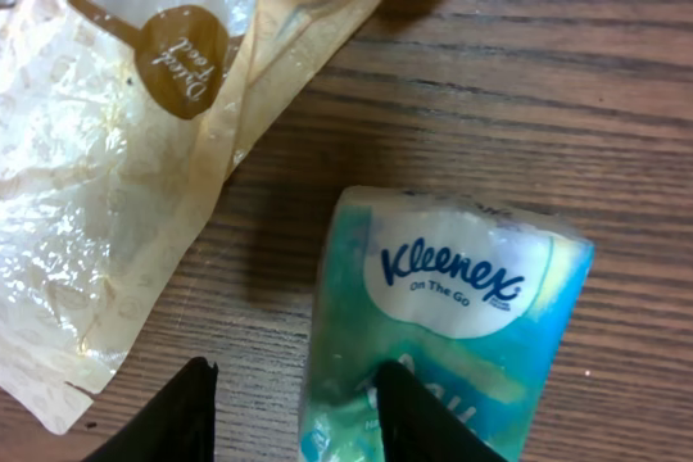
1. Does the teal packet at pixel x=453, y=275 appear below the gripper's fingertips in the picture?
no
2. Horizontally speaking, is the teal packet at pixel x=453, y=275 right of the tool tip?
yes
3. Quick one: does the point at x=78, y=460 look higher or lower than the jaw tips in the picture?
lower
